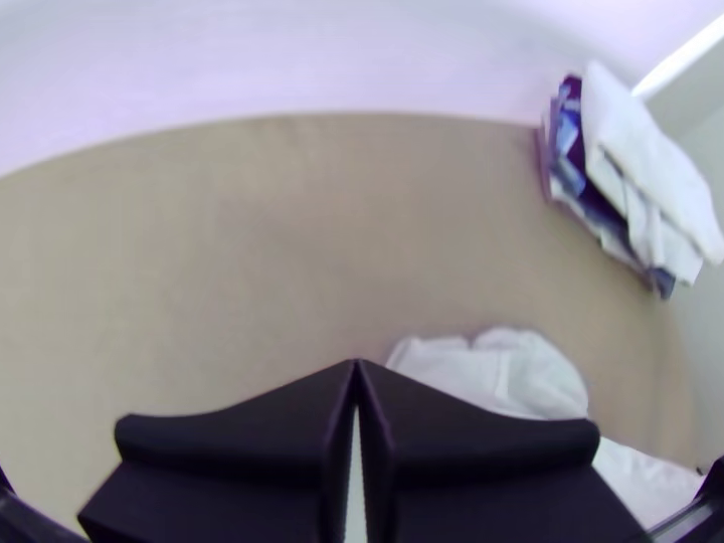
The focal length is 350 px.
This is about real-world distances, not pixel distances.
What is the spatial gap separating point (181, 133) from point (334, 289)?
0.598ft

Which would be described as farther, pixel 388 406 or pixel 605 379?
pixel 605 379

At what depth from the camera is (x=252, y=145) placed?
262mm

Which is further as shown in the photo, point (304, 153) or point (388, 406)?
point (304, 153)

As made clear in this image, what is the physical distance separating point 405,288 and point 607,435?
11.93 inches

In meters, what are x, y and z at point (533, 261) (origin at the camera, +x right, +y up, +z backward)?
(0.176, 0.010, -0.326)

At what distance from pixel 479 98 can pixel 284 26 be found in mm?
280

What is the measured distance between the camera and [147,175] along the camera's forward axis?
0.222m

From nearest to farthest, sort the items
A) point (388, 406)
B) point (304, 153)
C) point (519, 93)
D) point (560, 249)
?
point (388, 406) < point (304, 153) < point (560, 249) < point (519, 93)

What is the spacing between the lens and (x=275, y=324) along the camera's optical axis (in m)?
0.219

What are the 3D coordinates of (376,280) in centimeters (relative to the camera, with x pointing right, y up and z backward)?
(1.1, -0.6, -25.6)

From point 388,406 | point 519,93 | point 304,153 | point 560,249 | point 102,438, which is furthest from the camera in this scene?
point 519,93

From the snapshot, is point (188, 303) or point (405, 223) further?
point (405, 223)

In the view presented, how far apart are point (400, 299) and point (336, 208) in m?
0.085

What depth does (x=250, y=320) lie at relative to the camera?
0.214 metres

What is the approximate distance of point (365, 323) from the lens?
9.49 inches

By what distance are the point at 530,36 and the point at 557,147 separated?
0.595 feet

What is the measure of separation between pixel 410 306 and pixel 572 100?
333 mm

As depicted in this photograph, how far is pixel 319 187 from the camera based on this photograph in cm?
26.8

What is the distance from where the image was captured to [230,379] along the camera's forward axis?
0.645 feet

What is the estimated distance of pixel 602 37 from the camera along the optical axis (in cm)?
35.2

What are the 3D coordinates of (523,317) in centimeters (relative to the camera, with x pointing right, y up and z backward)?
(14.9, -4.2, -29.4)

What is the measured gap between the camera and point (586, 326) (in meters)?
0.326
